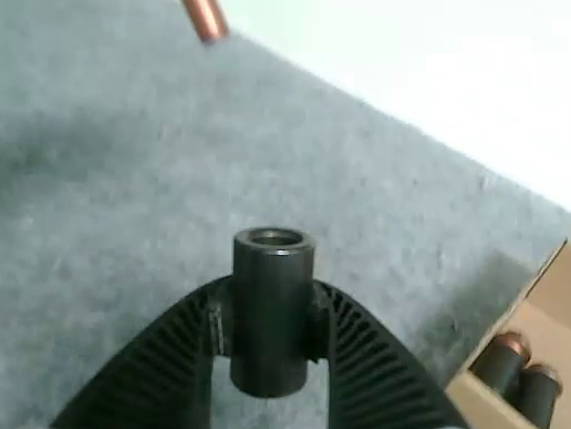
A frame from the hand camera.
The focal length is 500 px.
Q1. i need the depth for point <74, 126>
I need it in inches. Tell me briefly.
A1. Point <74, 126> appears at a camera distance of 13.9 inches.

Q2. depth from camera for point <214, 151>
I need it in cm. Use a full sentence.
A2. From the viewpoint of this photo, point <214, 151> is 37.1 centimetres away.

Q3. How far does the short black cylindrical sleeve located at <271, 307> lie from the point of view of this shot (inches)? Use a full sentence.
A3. The estimated depth of the short black cylindrical sleeve located at <271, 307> from the camera is 4.4 inches.

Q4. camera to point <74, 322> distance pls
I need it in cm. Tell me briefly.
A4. The camera is separated from point <74, 322> by 23.7 centimetres.

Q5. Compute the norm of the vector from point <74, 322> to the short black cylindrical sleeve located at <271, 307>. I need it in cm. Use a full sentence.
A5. A straight line from point <74, 322> to the short black cylindrical sleeve located at <271, 307> would be 15.9 centimetres long.

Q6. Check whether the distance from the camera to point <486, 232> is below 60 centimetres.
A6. Yes.

